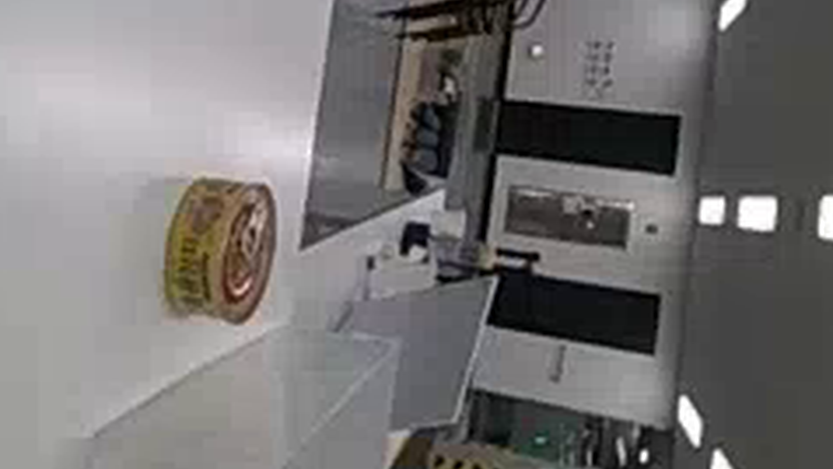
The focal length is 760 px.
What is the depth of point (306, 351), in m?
0.511
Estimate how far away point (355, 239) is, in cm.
122.1
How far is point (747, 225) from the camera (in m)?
7.132
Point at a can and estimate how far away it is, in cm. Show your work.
Location: (222, 236)
Opposite edges: (210, 312), (231, 185)
Apparent size = sqrt((231 - 210)**2 + (312 - 185)**2) = 129 px
True size ~ 6.6 cm
Distance = focal length * true size / apparent size = 760 * 6.6 / 129 = 38.9 cm
